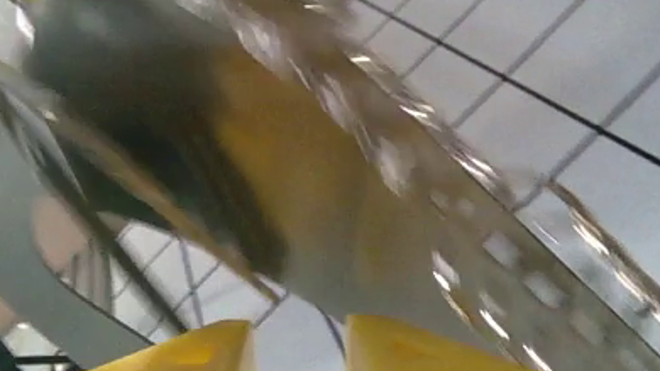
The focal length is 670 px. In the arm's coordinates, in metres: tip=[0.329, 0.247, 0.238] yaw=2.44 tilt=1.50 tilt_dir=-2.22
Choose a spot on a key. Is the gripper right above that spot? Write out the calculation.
Key: pixel (143, 107)
Spot straight below the gripper: below the image
Gap right in the image ≈ 0.006 m
Gap up in the image ≈ 0.010 m
Image right, in the arm's axes = (cos(yaw), sin(yaw)) = (cos(2.44), sin(2.44)) = (-0.764, 0.645)
Image up, in the arm's axes = (-sin(yaw), cos(yaw)) = (-0.645, -0.764)
Move = gap right × image right + gap up × image up = 0.006 × (-0.764, 0.645) + 0.010 × (-0.645, -0.764) = (-0.011, -0.004) m
Target = tip + move = (0.329, 0.247) + (-0.011, -0.004) = (0.318, 0.243) m
Length of the move = √((-0.011)² + (-0.004)²) = 0.012 m
Lined up (within 0.02 m)? 0.012 < 0.02, so yes
